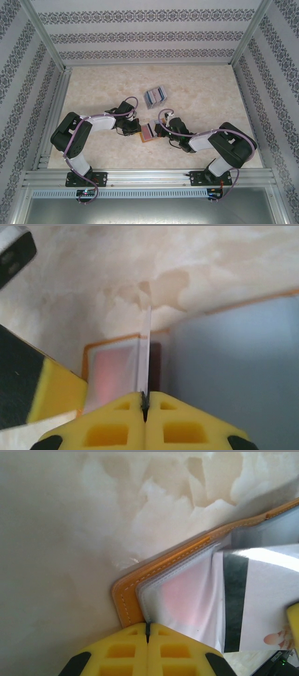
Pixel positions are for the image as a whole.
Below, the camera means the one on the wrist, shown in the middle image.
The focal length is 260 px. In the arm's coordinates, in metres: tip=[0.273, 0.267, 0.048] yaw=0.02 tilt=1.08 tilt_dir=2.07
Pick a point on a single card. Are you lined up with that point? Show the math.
Single card: pixel (146, 345)
Spot straight below the gripper: (198, 412)
Gap right in the image ≈ -0.027 m
Gap up in the image ≈ 0.037 m
Image right, in the arm's axes = (cos(yaw), sin(yaw)) = (cos(0.02), sin(0.02)) = (1.000, 0.020)
Image up, in the arm's axes = (-sin(yaw), cos(yaw)) = (-0.020, 1.000)
Move = gap right × image right + gap up × image up = -0.027 × (1.000, 0.020) + 0.037 × (-0.020, 1.000) = (-0.028, 0.036) m
Goal = tip + move = (0.273, 0.267) + (-0.028, 0.036) = (0.245, 0.303) m
Length of the move = √((-0.028)² + 0.036²) = 0.046 m
Lined up (within 0.02 m)? 0.046 ≥ 0.02, so no
